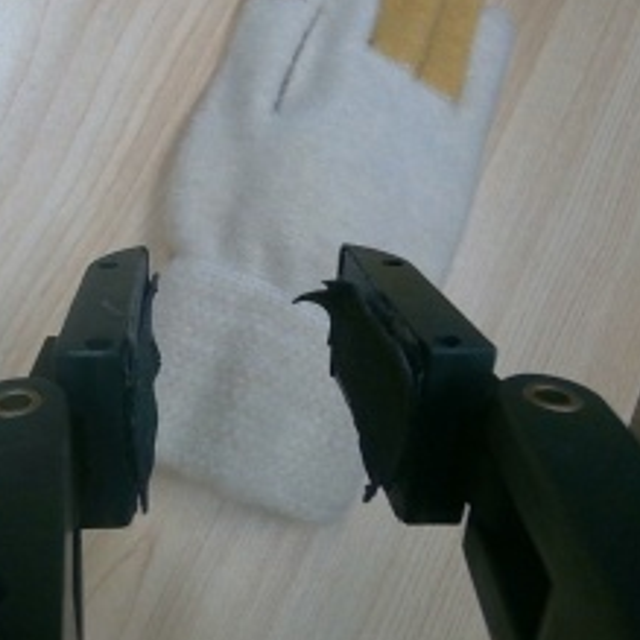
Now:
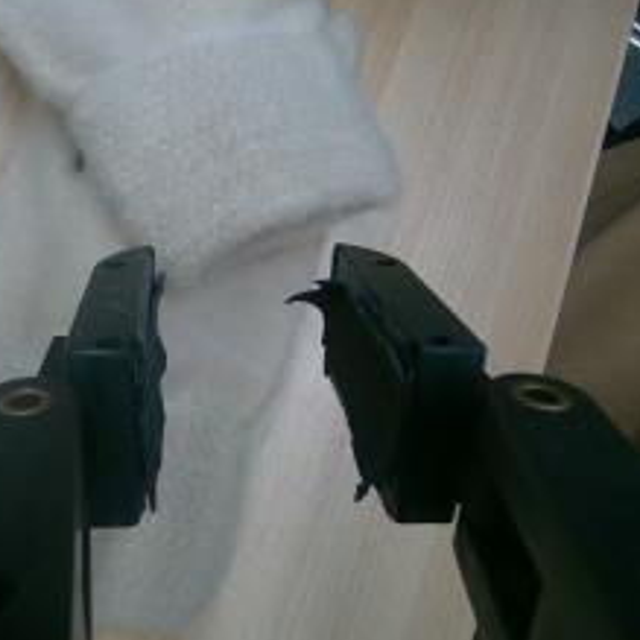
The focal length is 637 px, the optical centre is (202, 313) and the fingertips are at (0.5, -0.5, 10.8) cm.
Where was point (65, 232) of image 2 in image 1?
[266, 161]
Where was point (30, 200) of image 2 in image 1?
[229, 134]
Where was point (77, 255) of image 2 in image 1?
[277, 182]
